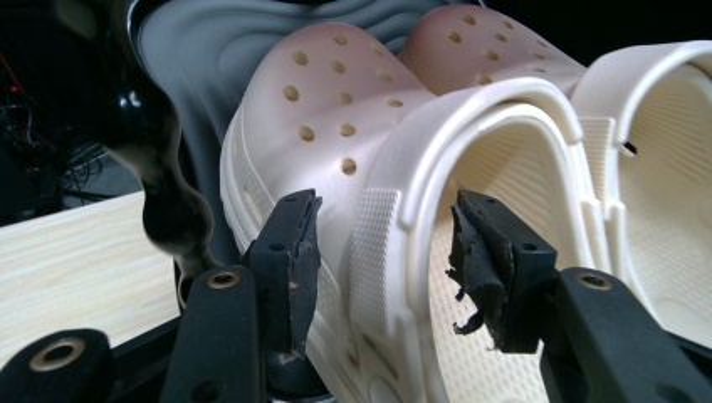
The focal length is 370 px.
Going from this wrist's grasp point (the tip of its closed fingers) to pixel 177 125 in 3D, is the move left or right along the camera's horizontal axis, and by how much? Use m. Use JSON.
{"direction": "left", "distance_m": 0.048}

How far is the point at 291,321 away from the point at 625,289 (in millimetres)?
64

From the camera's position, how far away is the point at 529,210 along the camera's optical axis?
131 mm

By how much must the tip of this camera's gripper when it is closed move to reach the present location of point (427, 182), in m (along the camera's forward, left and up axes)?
(-0.025, -0.008, 0.012)

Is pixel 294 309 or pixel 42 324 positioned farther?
pixel 42 324

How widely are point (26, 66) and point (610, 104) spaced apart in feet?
6.35

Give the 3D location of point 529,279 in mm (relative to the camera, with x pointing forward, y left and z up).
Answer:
(74, -35, -16)

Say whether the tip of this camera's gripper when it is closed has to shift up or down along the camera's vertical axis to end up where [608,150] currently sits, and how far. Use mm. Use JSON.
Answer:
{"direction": "up", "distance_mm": 25}

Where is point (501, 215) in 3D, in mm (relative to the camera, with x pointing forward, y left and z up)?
(89, -35, -3)

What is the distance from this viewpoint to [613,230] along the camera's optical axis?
125 millimetres

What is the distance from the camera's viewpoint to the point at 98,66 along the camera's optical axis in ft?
0.21

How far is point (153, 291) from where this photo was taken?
323 mm

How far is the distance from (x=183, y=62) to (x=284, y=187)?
0.16 metres

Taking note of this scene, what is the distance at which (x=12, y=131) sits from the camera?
1.36 m

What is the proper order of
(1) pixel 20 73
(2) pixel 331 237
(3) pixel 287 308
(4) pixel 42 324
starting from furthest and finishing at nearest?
1. (1) pixel 20 73
2. (4) pixel 42 324
3. (2) pixel 331 237
4. (3) pixel 287 308

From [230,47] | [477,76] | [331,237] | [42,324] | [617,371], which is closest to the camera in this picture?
[617,371]

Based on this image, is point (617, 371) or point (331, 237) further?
point (331, 237)

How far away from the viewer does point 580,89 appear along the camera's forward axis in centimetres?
13.2

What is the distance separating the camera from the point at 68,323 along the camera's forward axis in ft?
0.98

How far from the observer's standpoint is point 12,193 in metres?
1.20

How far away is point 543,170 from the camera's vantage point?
115 mm

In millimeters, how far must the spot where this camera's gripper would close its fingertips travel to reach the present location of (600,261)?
70

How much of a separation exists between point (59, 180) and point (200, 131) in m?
1.55

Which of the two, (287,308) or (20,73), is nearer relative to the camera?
(287,308)

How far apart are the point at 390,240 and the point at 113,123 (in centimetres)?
6.3

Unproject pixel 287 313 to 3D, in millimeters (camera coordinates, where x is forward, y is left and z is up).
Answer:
(76, 14, -23)
